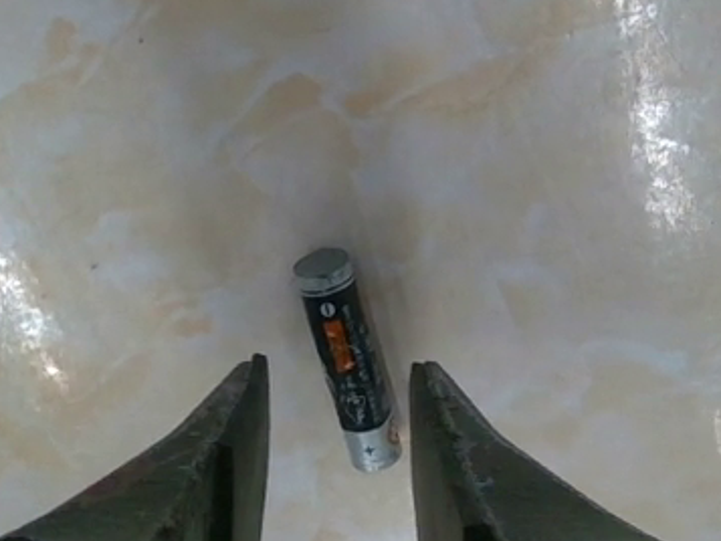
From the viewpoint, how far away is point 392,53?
0.453ft

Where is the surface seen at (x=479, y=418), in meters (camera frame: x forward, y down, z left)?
(0.115, 0.019, -0.016)

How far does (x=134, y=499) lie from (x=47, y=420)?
91mm

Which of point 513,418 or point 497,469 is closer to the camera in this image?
point 497,469

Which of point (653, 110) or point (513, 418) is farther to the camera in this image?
point (513, 418)

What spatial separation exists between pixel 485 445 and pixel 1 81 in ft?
0.317

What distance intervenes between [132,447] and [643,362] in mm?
100

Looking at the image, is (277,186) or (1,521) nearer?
(277,186)

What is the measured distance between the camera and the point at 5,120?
144 mm

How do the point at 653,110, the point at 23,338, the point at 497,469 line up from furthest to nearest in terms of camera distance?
the point at 23,338
the point at 653,110
the point at 497,469

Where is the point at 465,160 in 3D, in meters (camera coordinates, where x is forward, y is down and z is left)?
(0.146, -0.018, -0.017)

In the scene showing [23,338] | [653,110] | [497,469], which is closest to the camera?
[497,469]

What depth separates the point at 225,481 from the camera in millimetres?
96

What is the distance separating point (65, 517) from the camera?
84 millimetres

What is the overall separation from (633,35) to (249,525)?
9.3 cm

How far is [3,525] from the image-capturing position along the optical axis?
0.182 m

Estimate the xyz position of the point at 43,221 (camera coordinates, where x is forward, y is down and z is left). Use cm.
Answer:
(15.2, -0.9, 5.5)

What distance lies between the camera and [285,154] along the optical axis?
14.6 centimetres

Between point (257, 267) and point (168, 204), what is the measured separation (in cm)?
1.9

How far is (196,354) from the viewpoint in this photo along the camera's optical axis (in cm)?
16.3

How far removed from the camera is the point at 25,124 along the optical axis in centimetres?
14.4

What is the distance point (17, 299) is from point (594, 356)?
10.6cm

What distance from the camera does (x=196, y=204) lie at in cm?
15.0
